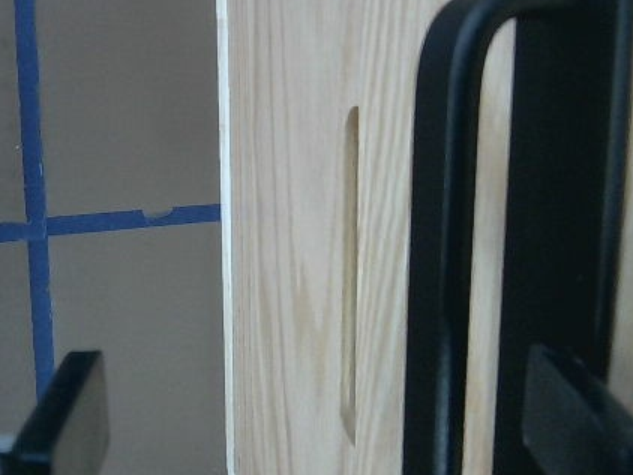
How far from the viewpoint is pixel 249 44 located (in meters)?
0.324

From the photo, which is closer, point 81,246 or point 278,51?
point 278,51

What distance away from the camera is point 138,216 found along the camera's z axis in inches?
14.38

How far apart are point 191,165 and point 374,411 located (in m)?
0.180

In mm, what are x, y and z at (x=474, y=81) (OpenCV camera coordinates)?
(30, -30, 136)

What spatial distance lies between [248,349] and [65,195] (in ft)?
0.402

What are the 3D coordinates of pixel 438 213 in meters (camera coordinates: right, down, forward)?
(0.024, -0.005, 0.141)

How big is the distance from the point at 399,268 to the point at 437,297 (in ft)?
0.268

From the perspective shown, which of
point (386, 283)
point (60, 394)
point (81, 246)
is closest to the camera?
point (60, 394)

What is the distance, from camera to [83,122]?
34.3 cm

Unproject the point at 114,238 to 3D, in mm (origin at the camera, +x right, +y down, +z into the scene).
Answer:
(-106, 1, 362)

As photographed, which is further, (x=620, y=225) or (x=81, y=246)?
(x=81, y=246)

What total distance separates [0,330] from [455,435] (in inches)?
10.70

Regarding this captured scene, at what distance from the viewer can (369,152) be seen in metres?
0.234

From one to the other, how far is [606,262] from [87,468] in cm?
11.1

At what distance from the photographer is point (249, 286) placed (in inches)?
13.98

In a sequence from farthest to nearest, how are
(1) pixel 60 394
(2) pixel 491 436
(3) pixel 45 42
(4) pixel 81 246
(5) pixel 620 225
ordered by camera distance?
(4) pixel 81 246 → (3) pixel 45 42 → (2) pixel 491 436 → (5) pixel 620 225 → (1) pixel 60 394

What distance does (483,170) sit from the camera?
0.584ft

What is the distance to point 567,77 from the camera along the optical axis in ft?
0.502

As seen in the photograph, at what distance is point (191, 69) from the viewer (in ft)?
1.185

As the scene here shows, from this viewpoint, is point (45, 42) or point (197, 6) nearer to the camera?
point (45, 42)

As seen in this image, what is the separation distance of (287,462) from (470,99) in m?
0.239

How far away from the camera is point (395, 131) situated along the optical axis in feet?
0.719
